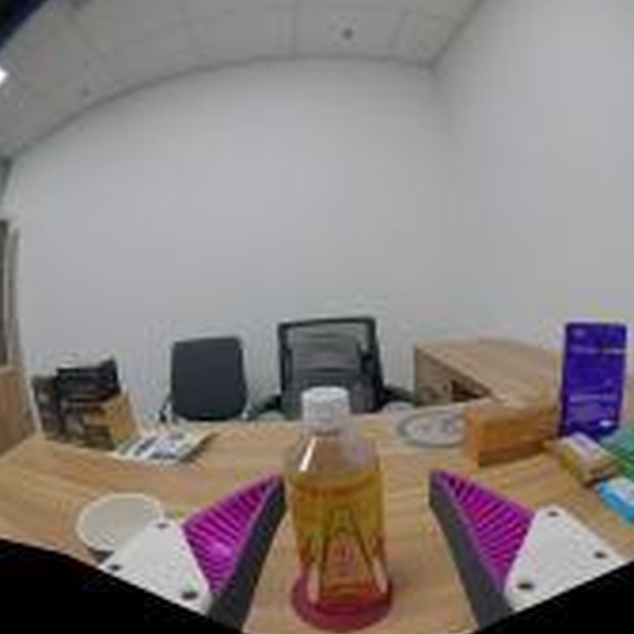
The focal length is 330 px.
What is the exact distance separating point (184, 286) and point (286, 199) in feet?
2.238

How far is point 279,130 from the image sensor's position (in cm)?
160.6

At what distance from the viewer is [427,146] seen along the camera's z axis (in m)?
1.648

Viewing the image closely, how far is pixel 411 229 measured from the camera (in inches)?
65.40

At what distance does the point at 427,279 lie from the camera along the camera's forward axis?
1.673 m

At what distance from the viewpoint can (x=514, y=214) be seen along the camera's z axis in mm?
1228

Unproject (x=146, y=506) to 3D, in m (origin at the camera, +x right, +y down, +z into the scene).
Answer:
(-0.156, 0.158, 0.224)

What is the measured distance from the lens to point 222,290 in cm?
163.0

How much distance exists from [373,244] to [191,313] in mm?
992

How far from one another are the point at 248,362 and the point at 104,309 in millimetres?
920

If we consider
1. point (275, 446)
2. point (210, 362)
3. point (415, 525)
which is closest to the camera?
point (415, 525)

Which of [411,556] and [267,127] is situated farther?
[267,127]

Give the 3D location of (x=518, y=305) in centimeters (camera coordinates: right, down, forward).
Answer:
(88.5, -6.8, 128.1)

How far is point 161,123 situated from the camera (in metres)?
1.565

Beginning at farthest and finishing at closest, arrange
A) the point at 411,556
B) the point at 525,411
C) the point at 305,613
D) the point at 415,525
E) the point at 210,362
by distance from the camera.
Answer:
the point at 210,362, the point at 525,411, the point at 415,525, the point at 411,556, the point at 305,613

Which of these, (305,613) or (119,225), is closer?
(305,613)

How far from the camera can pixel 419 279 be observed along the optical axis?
167.0 centimetres

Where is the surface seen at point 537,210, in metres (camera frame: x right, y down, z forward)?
(0.866, -0.458, 1.075)

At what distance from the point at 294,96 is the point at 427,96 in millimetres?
804

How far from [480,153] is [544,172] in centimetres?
50.1

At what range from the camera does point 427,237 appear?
1.666 m

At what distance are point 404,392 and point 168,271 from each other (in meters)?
1.298

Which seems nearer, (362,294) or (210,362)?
(210,362)
